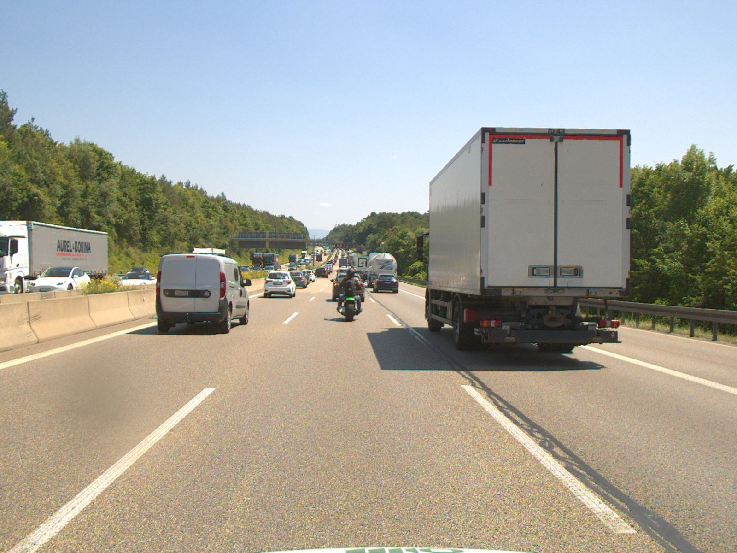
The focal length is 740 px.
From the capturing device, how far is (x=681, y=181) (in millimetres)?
36178

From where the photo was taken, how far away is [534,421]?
25.9 feet

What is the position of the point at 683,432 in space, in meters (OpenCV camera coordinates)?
(3.10, 1.46, 7.36)

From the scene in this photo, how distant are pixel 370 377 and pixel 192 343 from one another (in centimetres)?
620

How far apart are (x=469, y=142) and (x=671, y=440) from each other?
657 cm

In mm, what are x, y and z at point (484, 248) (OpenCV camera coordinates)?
(1965, -461, 12644)

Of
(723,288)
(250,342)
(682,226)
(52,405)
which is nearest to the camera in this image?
(52,405)

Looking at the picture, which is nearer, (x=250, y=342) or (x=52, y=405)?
(x=52, y=405)

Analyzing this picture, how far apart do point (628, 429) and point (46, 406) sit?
6.31 meters

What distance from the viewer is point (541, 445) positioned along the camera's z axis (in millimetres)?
6760

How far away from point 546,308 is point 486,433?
6909mm

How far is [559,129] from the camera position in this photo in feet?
40.4

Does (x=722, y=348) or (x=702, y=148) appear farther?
(x=702, y=148)

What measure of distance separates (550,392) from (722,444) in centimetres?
309

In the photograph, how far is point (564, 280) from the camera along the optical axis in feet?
40.3

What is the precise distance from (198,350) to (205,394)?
531 cm

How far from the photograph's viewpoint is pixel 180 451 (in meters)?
6.33

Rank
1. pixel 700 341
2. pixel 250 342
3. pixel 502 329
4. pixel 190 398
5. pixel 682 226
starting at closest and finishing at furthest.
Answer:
pixel 190 398
pixel 502 329
pixel 250 342
pixel 700 341
pixel 682 226

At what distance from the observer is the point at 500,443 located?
6780mm

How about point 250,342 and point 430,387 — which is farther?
point 250,342

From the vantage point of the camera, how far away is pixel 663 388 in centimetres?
1034

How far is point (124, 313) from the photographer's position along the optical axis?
21.3 metres

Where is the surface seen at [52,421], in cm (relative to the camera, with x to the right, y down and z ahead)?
(-322, 140, 755)
